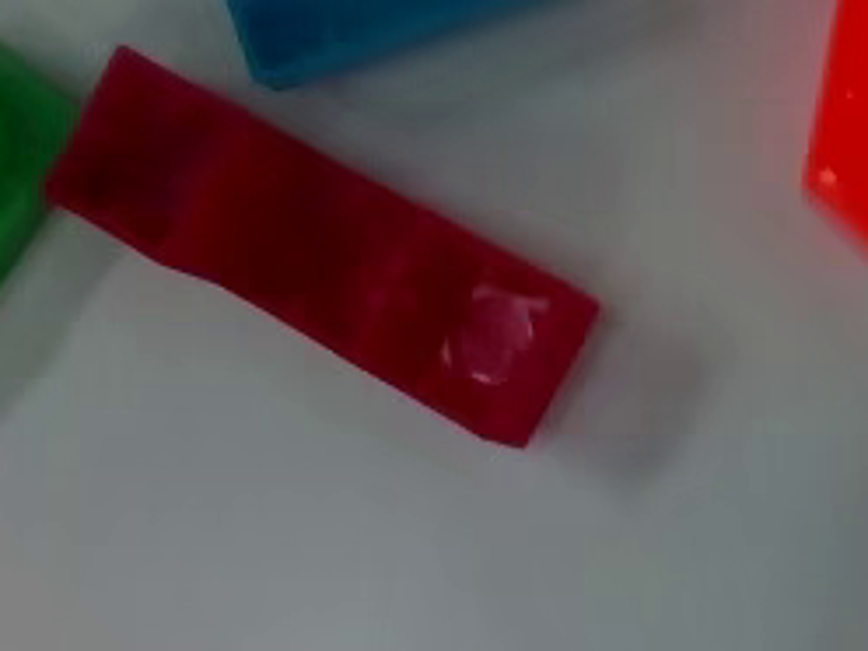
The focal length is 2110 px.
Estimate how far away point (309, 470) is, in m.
0.20
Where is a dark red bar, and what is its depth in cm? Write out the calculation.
Pixel: (169, 169)
Edge pixels: (81, 122), (562, 380)
Span in the image = √((562 - 81)² + (380 - 122)²) = 546 px
Actual span ≈ 5.0 cm
Distance = focal length · actual span / span in the image = 2110 · 5.0 / 546 = 19.3 cm
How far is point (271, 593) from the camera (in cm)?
19.4
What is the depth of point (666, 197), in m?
0.20
